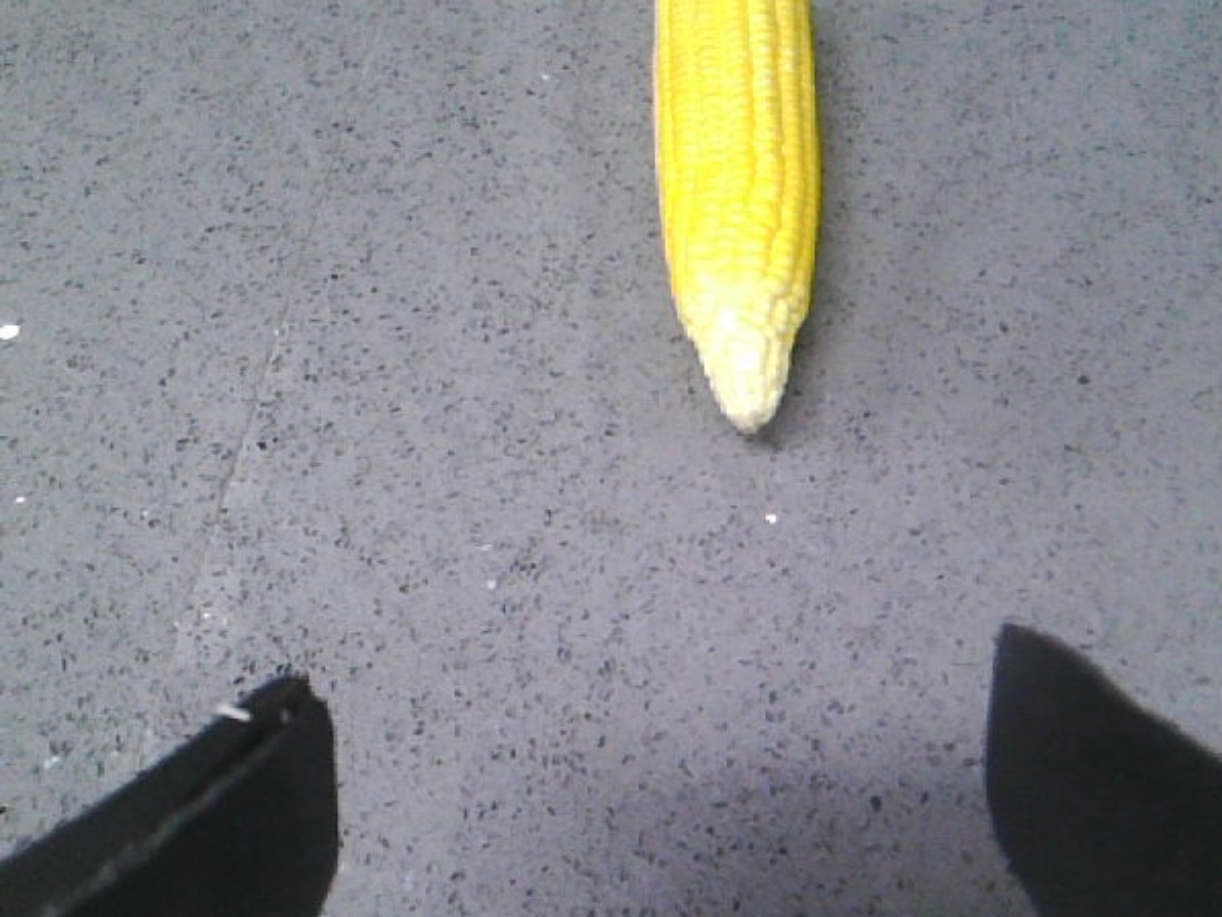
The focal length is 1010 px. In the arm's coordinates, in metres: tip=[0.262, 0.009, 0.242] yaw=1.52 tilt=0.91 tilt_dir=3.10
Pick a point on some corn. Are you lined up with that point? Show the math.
Corn: pixel (733, 58)
Going straight down, the gripper lands at: (684, 910)
Gap right in the picture: about 0.022 m
Gap up in the picture: about 0.219 m
Picture right, in the arm's axes = (cos(yaw), sin(yaw)) = (cos(1.52), sin(1.52)) = (0.051, 0.999)
Picture up, in the arm's axes = (-sin(yaw), cos(yaw)) = (-0.999, 0.051)
Move = gap right * picture right + gap up * picture up = 0.022 * (0.051, 0.999) + 0.219 * (-0.999, 0.051) = (-0.218, 0.033) m
Target = tip + move = (0.262, 0.009) + (-0.218, 0.033) = (0.044, 0.042) m
Length of the move = sqrt((-0.218)^2 + 0.033^2) = 0.220 m
Lined up (within 0.02 m)? 0.220 >= 0.02, so no
